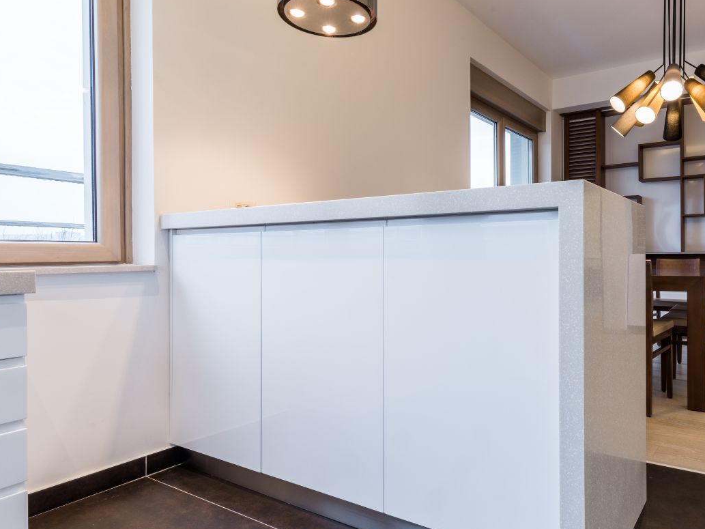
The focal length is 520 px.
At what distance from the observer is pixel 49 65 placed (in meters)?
1.96

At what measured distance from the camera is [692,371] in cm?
240

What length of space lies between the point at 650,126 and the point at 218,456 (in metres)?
5.21

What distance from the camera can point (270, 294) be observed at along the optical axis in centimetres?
170

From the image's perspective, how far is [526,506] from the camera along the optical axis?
109 centimetres

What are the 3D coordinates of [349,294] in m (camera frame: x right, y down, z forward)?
(0.00, 0.08, 1.46)

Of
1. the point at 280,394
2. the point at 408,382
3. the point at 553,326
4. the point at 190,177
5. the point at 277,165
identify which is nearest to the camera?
the point at 553,326

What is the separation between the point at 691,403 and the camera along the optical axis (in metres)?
2.41

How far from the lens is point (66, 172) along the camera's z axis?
1995 mm

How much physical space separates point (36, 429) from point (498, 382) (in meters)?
1.44

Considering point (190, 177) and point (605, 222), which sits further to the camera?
point (190, 177)

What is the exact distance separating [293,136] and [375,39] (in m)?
0.96

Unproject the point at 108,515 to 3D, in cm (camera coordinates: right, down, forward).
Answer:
(-72, 76, 169)

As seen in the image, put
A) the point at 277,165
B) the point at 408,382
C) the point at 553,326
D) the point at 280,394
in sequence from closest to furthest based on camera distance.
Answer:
1. the point at 553,326
2. the point at 408,382
3. the point at 280,394
4. the point at 277,165

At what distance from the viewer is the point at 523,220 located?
1.09 meters

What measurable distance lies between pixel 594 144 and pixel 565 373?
5042mm

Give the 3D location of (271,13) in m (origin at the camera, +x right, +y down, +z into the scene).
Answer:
(-0.35, -1.14, 2.49)

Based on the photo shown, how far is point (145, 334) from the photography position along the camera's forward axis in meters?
2.01

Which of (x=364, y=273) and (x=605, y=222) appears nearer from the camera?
(x=605, y=222)

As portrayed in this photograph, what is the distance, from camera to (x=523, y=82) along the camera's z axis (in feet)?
15.4

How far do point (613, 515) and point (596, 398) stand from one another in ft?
1.13

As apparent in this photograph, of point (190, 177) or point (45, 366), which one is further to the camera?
point (190, 177)

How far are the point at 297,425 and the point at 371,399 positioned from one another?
31 centimetres
